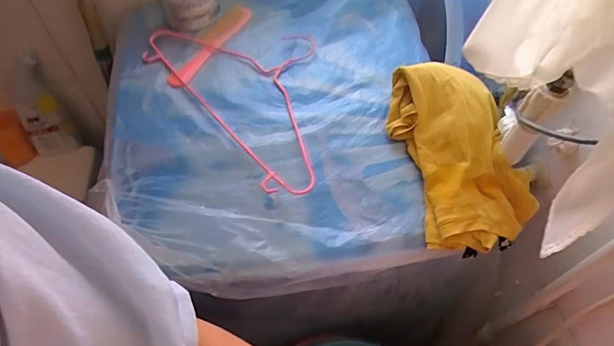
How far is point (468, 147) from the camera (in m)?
0.511
